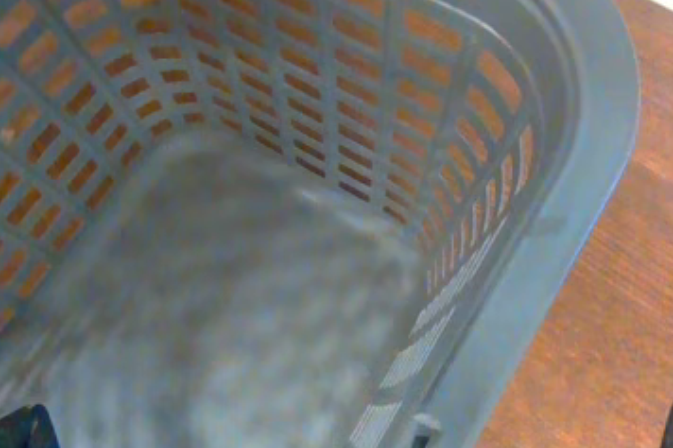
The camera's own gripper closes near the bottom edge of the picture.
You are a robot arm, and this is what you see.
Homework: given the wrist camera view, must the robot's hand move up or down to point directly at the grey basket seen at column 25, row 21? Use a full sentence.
To point straight at the grey basket, the robot's hand shifts in its camera picture up.
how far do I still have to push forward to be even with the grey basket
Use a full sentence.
Moving straight along its axis, the tool tip reaches the level of the grey basket after 27.9 centimeters.
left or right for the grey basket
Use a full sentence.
To center on the grey basket, the arm must translate left.
